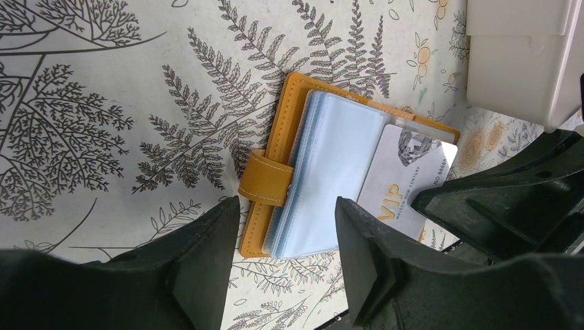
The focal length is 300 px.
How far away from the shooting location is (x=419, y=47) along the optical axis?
0.638 feet

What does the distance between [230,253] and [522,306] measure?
104mm

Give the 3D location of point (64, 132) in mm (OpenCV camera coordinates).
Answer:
(-83, -13, 106)

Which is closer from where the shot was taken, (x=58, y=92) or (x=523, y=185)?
(x=58, y=92)

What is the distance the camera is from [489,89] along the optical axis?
21.6 centimetres

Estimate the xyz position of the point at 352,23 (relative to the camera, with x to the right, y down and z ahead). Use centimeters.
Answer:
(3.2, -7.8, 15.9)

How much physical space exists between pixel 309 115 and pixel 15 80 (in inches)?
4.39

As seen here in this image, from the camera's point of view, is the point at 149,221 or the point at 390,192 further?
the point at 390,192

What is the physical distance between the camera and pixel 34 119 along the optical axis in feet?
0.330

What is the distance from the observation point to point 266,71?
141 millimetres

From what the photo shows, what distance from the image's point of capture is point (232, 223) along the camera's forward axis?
4.94 inches

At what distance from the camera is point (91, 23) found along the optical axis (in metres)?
0.101

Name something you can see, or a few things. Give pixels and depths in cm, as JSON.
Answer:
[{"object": "grey credit card", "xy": [406, 182], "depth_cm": 19.7}, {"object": "card holder", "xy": [324, 172], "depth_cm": 16.0}]

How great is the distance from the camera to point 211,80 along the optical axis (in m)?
0.129

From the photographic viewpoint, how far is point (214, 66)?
0.128 m

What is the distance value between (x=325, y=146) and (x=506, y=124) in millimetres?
253

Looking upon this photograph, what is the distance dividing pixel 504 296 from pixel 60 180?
5.35 inches

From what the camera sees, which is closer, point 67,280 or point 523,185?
point 67,280
